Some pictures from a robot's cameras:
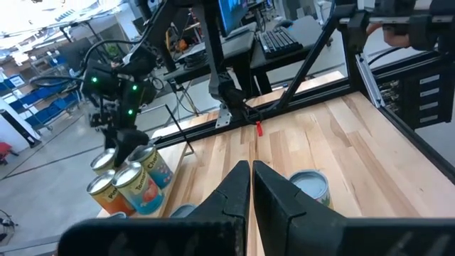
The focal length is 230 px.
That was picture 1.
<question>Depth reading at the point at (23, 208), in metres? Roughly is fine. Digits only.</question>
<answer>2.8</answer>
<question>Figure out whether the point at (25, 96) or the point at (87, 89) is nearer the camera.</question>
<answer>point at (87, 89)</answer>
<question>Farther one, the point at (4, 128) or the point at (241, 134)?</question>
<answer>point at (4, 128)</answer>
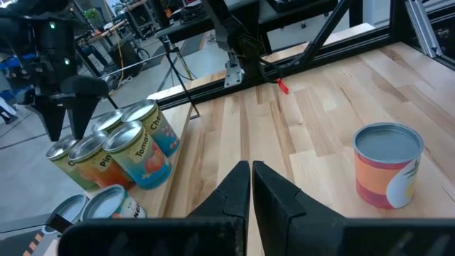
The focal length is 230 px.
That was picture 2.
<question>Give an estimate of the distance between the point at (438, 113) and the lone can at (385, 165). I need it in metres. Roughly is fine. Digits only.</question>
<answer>0.2</answer>
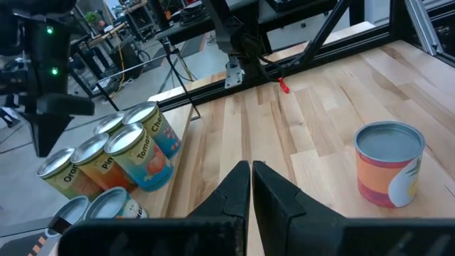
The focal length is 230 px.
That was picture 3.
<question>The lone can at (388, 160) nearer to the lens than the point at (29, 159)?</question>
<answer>Yes</answer>
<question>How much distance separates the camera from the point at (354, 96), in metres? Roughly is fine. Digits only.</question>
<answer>0.5</answer>
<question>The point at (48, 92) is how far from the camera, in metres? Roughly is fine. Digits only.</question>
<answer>0.3</answer>
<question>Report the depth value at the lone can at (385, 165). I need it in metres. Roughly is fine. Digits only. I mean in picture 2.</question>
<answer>0.2</answer>
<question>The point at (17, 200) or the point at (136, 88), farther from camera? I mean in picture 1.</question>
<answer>point at (17, 200)</answer>
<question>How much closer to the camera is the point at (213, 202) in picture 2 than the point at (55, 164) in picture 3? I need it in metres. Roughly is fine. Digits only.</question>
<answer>0.3</answer>
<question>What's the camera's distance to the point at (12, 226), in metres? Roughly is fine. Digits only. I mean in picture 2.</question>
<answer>0.2</answer>
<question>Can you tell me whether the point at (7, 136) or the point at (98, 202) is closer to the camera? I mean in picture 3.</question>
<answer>point at (98, 202)</answer>
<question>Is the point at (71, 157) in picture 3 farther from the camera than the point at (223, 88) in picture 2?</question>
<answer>No</answer>
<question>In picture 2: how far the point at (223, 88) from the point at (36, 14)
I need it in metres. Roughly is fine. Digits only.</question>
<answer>0.4</answer>
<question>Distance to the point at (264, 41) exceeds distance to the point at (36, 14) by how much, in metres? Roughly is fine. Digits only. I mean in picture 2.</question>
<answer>0.6</answer>
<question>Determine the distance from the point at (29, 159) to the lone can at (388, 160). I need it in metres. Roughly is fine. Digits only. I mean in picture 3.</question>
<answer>4.1</answer>
